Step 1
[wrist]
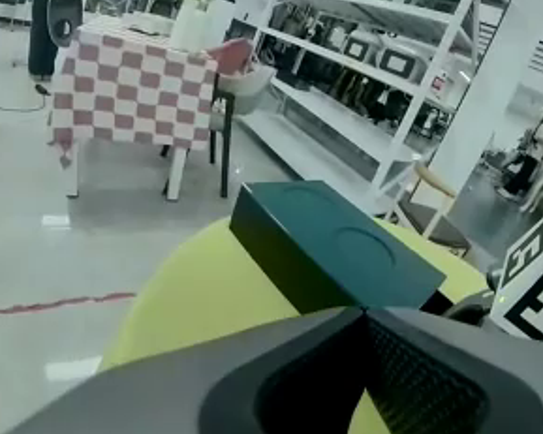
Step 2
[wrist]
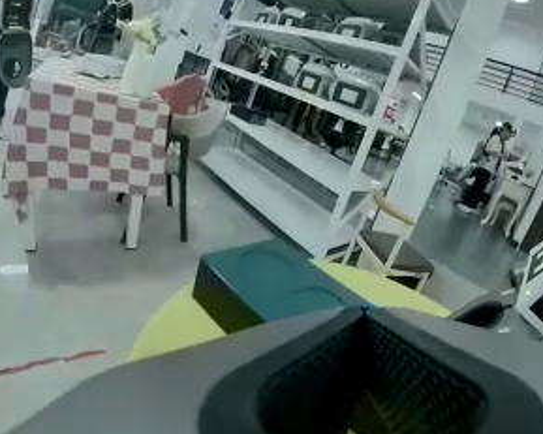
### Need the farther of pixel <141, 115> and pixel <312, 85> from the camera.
pixel <312, 85>

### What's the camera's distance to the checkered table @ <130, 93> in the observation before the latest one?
119.1 cm

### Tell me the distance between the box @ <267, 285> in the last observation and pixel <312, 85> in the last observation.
187.7 cm

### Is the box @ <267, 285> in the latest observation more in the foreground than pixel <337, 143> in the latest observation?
yes

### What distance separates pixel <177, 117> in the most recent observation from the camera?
182.4 cm

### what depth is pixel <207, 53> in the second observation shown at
525.0 cm

